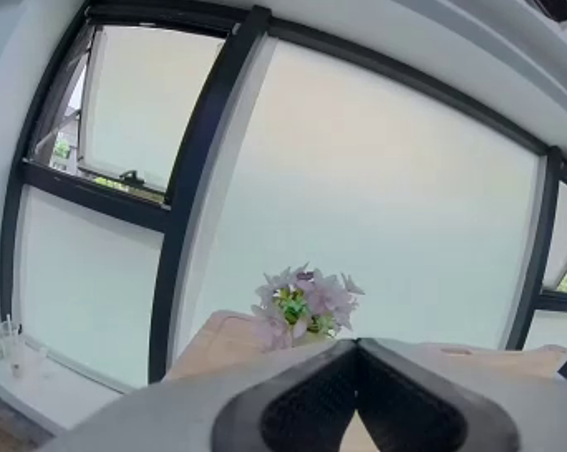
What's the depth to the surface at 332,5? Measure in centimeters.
~71.9 cm

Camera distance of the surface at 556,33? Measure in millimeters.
~447 mm

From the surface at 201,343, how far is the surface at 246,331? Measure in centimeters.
~11.6 cm

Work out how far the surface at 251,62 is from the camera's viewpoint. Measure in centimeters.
~91.9 cm

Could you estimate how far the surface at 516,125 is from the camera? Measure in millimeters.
~854 mm

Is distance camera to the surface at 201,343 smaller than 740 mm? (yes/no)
Yes

